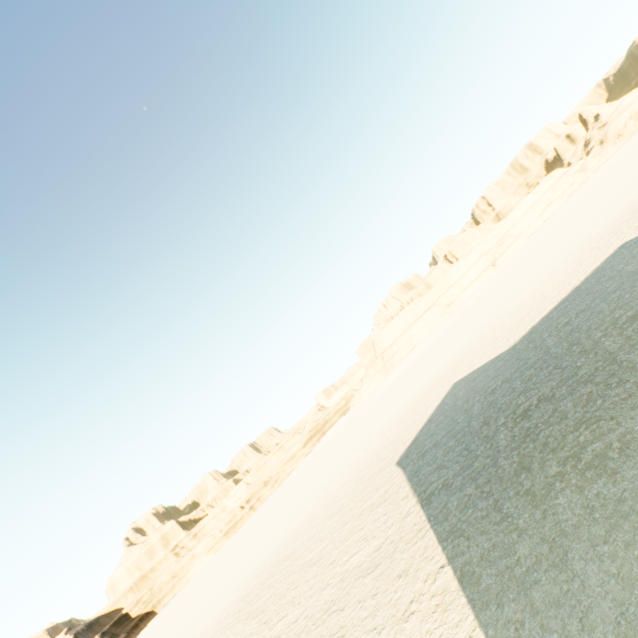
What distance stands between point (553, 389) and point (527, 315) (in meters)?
10.7

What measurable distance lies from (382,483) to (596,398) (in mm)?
9919

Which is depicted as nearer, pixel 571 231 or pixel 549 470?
pixel 549 470

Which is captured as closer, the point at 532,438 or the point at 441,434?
the point at 532,438

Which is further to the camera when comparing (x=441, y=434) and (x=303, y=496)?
(x=303, y=496)

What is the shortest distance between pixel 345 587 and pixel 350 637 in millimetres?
2191

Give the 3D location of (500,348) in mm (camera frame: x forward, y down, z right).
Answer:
(16844, 1553, 9606)

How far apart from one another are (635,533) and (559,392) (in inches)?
196

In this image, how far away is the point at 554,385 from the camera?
8.97 metres

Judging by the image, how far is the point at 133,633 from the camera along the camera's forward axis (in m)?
60.5

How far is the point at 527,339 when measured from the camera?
14.4m

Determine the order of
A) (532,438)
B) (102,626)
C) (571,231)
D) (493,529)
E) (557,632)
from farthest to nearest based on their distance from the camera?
(102,626) > (571,231) > (532,438) > (493,529) > (557,632)

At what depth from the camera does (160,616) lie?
5250cm

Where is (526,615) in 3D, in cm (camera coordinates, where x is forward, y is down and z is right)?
(439, 408, 286)

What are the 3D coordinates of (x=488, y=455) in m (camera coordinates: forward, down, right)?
(8.78, 3.75, 4.68)

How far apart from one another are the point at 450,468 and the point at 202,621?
23392 mm

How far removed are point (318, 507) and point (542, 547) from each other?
62.9 feet

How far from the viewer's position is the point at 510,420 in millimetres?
9398

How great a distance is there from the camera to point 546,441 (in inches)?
283

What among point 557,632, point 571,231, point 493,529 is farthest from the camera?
point 571,231

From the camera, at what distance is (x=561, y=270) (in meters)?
20.2

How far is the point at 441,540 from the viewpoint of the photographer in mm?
7367

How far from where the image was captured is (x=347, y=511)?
602 inches
